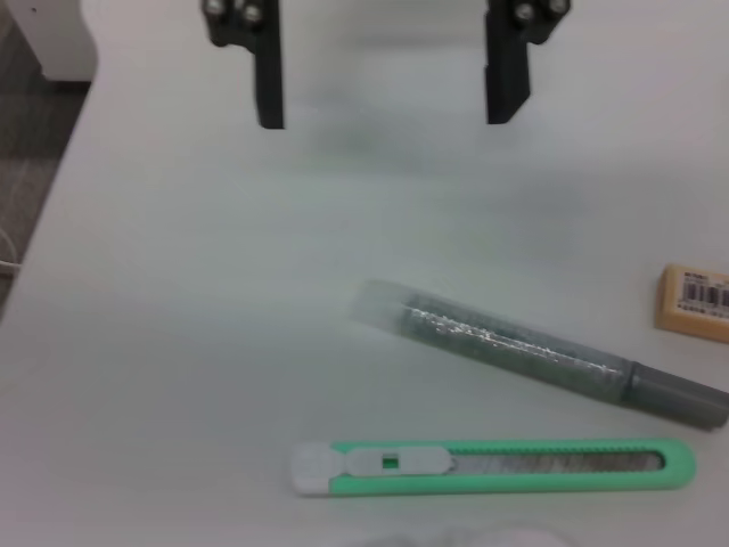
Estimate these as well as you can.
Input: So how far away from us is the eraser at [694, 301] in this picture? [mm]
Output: Around 245 mm.
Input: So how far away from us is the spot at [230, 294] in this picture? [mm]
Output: Around 266 mm.
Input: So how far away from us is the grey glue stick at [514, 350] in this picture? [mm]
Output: Around 241 mm.
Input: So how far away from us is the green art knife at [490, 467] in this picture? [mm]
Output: Around 223 mm.
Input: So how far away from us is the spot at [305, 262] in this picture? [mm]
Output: Around 273 mm.
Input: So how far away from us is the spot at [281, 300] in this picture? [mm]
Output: Around 264 mm.
